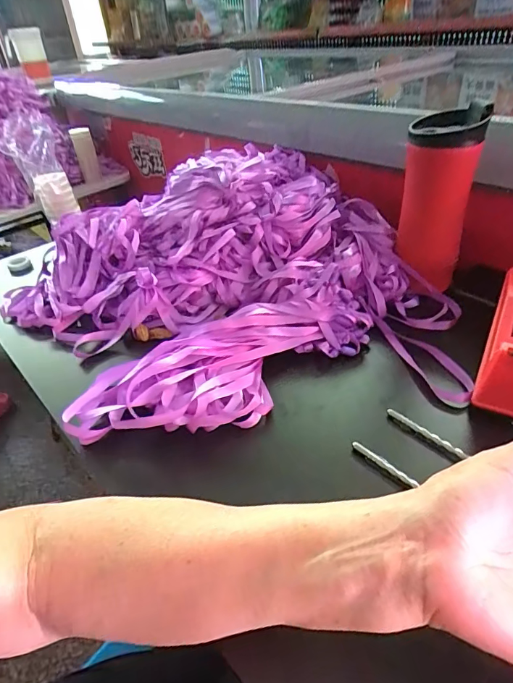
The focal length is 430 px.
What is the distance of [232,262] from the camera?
52.2cm

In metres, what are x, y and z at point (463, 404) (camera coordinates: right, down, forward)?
(0.185, 0.056, 0.385)

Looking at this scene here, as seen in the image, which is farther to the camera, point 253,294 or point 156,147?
point 156,147

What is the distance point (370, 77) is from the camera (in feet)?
3.607

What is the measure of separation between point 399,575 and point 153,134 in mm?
1208

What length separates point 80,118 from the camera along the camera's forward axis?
1405mm

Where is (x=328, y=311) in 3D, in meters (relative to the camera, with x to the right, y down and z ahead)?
(0.077, -0.032, 0.460)

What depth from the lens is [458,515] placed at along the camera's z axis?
8.10 inches

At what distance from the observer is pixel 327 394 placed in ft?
1.375

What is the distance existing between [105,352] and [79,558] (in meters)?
0.282

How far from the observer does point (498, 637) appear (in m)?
0.190

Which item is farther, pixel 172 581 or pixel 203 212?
pixel 203 212

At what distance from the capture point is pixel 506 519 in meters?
0.218

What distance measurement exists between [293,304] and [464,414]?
0.641 ft

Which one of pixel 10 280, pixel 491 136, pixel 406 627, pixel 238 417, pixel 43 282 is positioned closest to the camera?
pixel 406 627

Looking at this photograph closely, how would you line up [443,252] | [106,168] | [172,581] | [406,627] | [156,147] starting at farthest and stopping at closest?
[106,168] → [156,147] → [443,252] → [172,581] → [406,627]

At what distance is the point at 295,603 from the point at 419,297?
41.3 centimetres

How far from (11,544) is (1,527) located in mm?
18

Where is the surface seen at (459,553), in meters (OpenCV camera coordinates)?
(0.094, 0.099, 0.199)

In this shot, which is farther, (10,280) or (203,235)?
(10,280)

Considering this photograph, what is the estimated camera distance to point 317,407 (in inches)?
15.73

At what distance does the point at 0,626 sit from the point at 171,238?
0.418 meters

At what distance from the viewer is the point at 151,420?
1.179 ft
